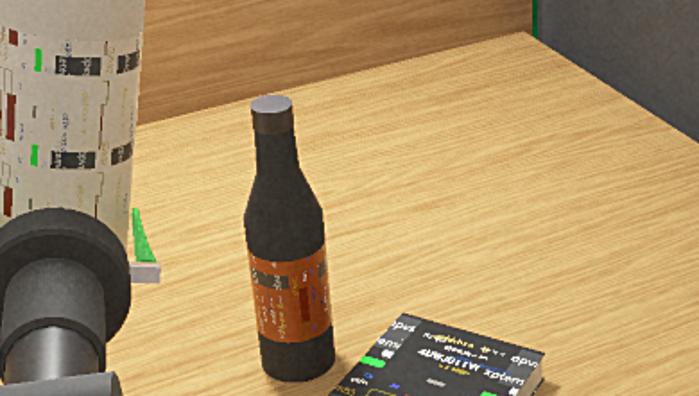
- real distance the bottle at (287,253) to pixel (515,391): 19.9 cm
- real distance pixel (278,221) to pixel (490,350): 19.7 cm
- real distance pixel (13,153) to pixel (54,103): 4.3 cm
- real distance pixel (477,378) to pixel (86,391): 46.2 cm
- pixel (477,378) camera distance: 95.7 cm
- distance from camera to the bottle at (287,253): 94.8 cm
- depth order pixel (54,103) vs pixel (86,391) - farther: Pixel (54,103)
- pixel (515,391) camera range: 94.1 cm
